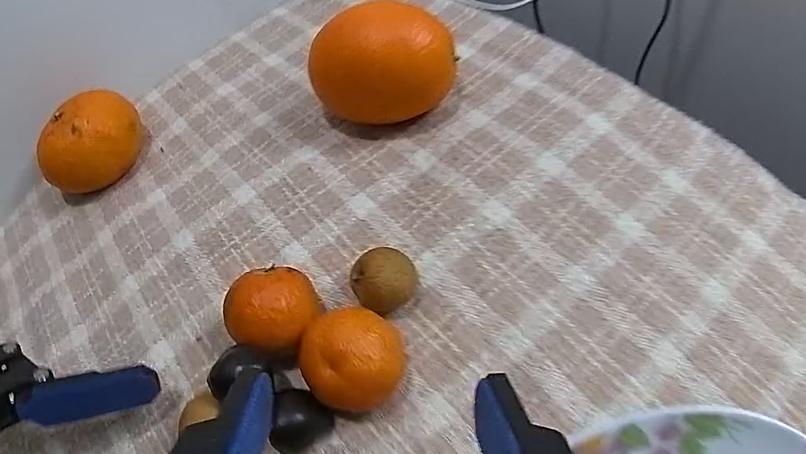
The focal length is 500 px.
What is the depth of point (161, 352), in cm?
21.4
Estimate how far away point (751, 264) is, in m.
0.171
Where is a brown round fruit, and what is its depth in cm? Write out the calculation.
Pixel: (384, 277)
Endpoints: (356, 297), (411, 260)
Apparent span = √((411 − 356)² + (297 − 260)²) = 66 px
Real span ≈ 2.6 cm
Depth = focal length × real span / apparent span = 500 × 2.6 / 66 = 19.7 cm
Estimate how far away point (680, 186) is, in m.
0.199
